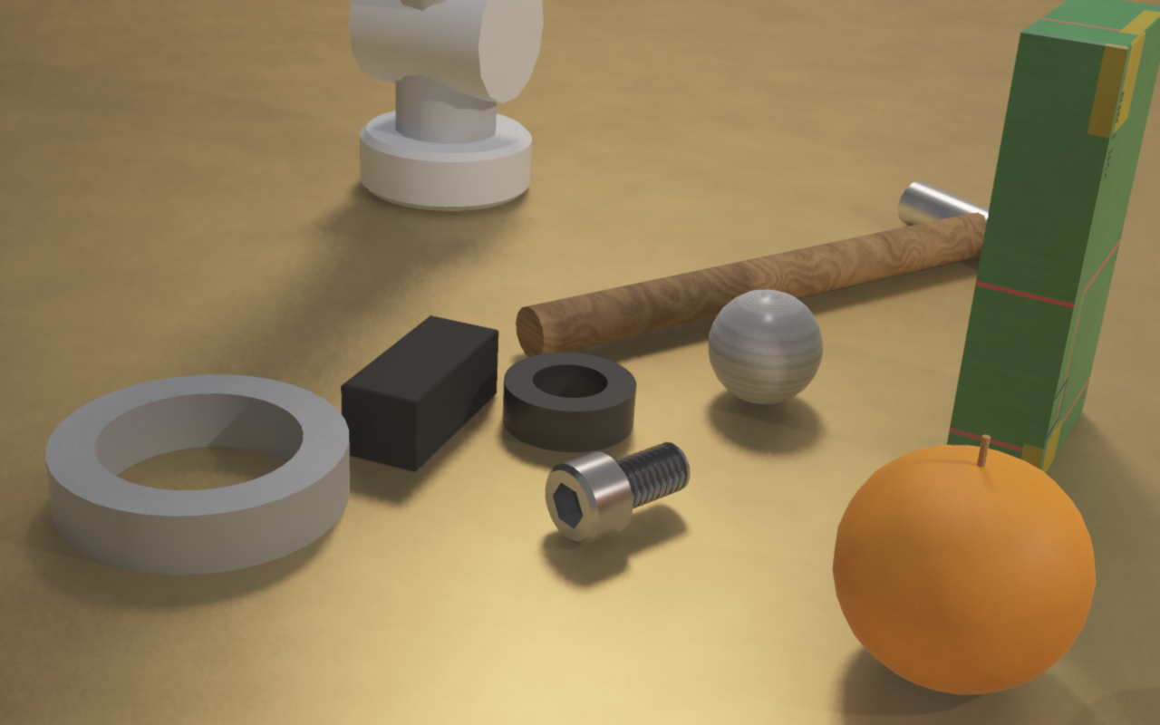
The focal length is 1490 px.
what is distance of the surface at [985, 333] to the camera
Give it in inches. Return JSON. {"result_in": 23.3}
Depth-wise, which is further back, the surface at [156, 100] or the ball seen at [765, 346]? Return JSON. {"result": "surface at [156, 100]"}
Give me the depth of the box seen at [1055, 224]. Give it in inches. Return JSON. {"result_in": 22.1}
